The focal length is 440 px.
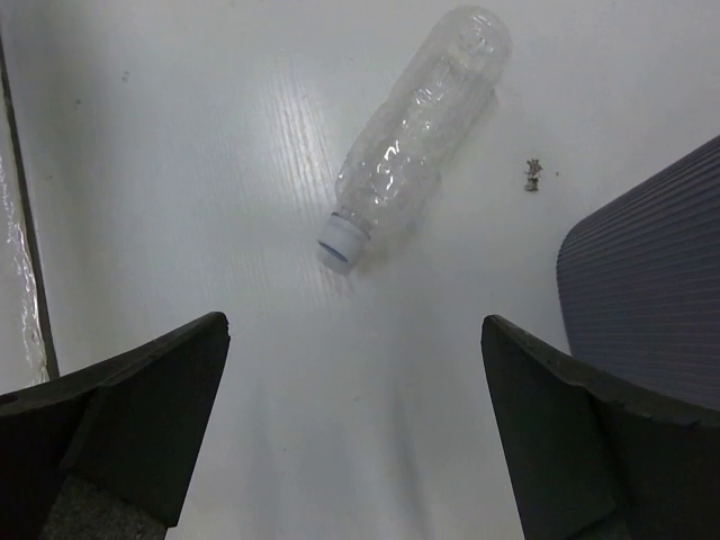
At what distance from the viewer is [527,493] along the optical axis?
0.107m

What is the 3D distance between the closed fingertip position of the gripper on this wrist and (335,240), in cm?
16.2

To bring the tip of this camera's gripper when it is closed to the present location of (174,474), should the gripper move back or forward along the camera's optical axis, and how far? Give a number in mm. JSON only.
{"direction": "back", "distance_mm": 39}

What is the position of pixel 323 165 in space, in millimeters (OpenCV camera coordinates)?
(-37, -80, 350)

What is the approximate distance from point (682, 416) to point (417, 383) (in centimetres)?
27.4

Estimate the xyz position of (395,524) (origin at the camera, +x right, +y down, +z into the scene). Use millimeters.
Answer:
(18, 184, 312)

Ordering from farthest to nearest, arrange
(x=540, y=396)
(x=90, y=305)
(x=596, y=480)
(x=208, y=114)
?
(x=208, y=114) → (x=90, y=305) → (x=540, y=396) → (x=596, y=480)

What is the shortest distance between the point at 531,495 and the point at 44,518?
9.7 cm

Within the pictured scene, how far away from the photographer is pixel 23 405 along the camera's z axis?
72 millimetres

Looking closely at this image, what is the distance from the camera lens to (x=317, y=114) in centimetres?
35.7

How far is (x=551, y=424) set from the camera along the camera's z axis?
3.59 inches

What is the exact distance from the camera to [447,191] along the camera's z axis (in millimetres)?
358

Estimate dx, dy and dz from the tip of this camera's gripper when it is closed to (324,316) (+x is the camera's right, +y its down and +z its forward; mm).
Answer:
(-28, 18, 182)

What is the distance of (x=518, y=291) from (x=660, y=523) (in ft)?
0.984

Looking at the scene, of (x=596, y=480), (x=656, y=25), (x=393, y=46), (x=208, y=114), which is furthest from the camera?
(x=656, y=25)

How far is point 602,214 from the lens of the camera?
321mm

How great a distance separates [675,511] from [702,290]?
197mm

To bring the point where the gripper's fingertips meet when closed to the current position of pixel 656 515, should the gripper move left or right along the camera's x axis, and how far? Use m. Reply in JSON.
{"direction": "right", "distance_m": 0.047}

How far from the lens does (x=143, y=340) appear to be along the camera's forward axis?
0.314 m

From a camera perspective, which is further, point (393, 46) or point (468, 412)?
point (393, 46)

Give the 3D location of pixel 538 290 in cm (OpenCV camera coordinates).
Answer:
(13.5, 1.9, 35.3)

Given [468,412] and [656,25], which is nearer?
[468,412]

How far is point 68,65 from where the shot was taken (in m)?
0.341

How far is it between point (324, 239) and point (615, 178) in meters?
0.260

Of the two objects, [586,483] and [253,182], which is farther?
[253,182]

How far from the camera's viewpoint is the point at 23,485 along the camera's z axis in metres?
0.063

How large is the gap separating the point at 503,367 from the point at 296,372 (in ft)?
0.735
